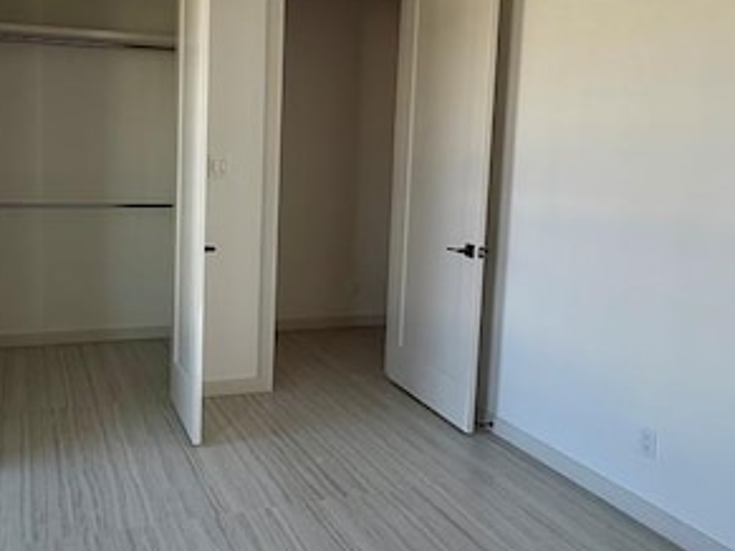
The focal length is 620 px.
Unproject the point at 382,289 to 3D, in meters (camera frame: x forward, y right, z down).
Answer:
(5.16, 0.04, 0.07)

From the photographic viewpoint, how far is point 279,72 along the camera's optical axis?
10.6ft

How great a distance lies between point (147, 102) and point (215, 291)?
1589 mm

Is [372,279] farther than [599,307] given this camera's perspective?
Yes

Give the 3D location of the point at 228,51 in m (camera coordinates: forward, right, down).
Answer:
(3.05, -0.75, -1.19)

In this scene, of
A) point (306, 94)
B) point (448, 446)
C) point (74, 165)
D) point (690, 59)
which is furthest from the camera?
point (306, 94)

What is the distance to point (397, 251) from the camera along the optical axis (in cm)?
376

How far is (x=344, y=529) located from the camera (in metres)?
2.40

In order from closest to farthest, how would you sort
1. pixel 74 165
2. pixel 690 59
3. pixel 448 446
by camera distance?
pixel 690 59
pixel 448 446
pixel 74 165

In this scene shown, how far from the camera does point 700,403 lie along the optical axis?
98.8 inches

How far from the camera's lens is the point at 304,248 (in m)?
4.84

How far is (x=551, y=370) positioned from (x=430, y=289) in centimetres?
73

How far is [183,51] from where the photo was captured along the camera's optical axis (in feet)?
9.25

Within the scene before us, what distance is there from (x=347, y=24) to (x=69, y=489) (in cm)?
377

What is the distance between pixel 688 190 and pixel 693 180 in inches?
1.6

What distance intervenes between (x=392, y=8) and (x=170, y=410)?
10.9ft

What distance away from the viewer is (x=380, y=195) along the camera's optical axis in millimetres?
5024

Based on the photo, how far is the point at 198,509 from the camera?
2.37 m

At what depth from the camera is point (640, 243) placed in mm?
2621

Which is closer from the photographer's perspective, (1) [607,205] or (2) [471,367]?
(1) [607,205]

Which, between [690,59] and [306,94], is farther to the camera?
[306,94]

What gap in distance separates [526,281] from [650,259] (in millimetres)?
617

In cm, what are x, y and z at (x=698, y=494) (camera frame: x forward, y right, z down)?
(255, 106, 71)
